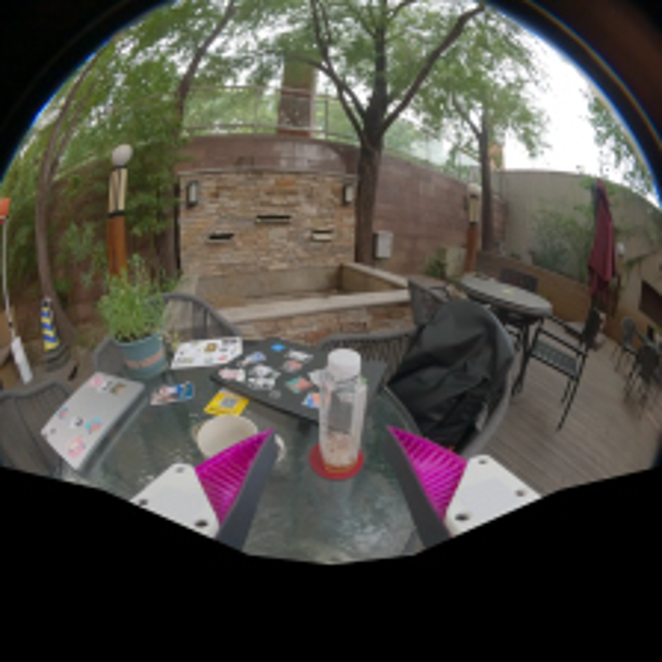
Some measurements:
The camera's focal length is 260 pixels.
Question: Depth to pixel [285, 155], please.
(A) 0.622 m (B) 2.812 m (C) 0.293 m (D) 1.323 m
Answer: B

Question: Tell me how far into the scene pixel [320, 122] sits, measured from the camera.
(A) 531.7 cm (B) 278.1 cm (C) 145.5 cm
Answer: B

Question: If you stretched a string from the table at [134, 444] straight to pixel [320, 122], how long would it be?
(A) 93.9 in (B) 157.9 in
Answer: B

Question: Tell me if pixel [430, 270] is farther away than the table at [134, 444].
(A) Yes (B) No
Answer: A

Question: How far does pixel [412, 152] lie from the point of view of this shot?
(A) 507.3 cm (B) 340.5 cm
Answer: B

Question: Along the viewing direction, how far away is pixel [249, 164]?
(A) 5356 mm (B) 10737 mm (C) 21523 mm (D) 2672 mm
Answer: D

